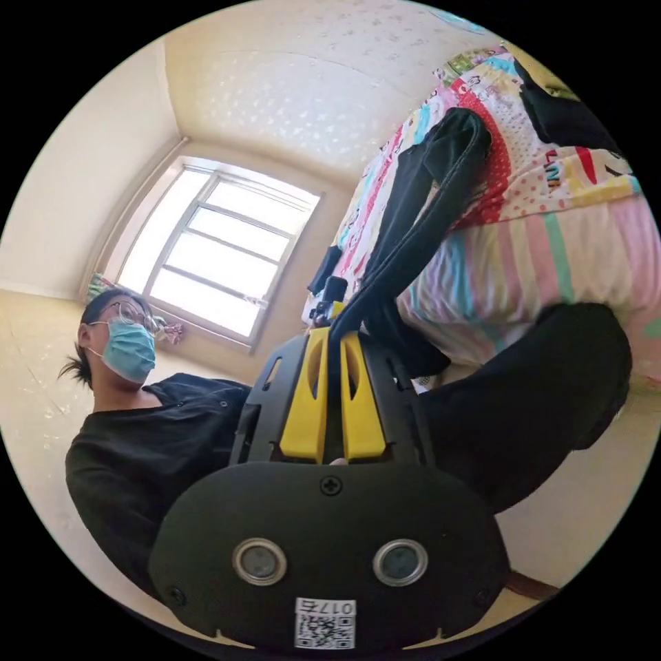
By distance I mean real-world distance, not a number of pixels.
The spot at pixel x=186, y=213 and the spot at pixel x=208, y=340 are 6.3 feet apart.
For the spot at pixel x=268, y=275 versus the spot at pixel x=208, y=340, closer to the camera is the spot at pixel x=208, y=340.
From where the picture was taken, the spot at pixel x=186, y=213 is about 6.4 feet away.
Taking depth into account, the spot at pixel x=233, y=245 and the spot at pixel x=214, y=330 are 3.8 feet apart.
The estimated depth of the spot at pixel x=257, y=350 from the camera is 7.3 feet.
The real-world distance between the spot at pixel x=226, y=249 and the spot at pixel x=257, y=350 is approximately 4.7 feet.
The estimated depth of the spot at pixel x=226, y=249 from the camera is 7.2 feet.
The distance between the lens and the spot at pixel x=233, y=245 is 7.3 feet.
